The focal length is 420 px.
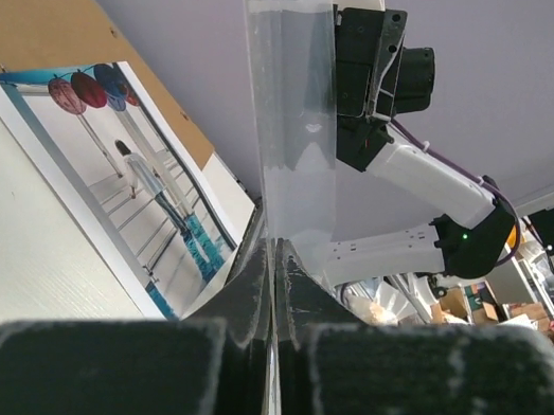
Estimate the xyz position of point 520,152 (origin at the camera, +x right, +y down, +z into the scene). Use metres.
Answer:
(0.506, -0.114, 0.846)

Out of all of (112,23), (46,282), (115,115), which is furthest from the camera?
(112,23)

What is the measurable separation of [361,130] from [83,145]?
0.381 m

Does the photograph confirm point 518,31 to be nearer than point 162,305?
No

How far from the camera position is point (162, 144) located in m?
0.726

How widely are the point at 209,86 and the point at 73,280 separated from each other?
20.84 inches

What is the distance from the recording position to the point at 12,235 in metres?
0.439

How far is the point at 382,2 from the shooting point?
413 millimetres

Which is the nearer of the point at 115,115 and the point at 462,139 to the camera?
the point at 115,115

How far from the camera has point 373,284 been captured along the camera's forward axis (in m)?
1.084

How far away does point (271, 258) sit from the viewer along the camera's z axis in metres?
0.118

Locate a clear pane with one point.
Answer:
(292,96)

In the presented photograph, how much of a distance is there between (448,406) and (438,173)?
1.771 ft

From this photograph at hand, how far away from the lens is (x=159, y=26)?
32.45 inches

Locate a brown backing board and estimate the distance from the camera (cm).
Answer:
(66, 26), 64.9 cm

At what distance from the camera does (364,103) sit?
1.345 ft

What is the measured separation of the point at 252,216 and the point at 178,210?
230mm

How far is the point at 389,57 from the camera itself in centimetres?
38.4

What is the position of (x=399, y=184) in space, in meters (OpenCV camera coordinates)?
(0.161, -0.030, 0.541)
